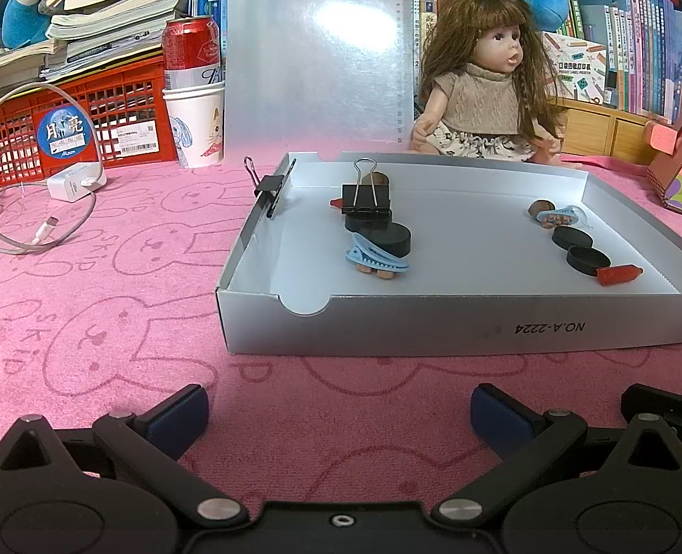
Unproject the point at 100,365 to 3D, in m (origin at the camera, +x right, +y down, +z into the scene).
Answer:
(-0.119, 0.043, 0.175)

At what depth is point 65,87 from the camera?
1.409 ft

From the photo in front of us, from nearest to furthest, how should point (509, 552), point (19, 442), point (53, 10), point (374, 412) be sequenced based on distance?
point (509, 552), point (19, 442), point (374, 412), point (53, 10)

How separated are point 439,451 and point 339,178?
0.275 metres

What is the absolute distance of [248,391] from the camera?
166 millimetres

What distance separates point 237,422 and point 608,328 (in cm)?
17.8

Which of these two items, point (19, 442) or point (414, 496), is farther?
point (414, 496)

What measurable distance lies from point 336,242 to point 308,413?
0.456 ft

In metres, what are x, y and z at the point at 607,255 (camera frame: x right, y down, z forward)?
(0.208, -0.018, 0.273)

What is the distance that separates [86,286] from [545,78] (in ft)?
1.763

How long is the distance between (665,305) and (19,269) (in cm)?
43.9

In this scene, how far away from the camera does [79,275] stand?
0.812 feet

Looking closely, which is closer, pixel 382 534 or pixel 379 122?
pixel 382 534

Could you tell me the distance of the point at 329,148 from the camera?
1.516 feet

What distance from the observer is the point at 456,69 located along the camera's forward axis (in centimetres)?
43.6

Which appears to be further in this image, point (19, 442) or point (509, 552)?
point (19, 442)

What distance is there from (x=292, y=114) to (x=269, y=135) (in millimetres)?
38

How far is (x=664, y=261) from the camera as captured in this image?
0.245 meters

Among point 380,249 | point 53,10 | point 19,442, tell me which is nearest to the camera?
point 19,442

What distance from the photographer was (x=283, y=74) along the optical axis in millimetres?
446

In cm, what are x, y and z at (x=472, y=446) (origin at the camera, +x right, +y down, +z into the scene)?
(5.0, 6.4, 14.1)

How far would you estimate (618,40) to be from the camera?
1.477 feet

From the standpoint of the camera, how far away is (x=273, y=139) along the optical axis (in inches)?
18.13
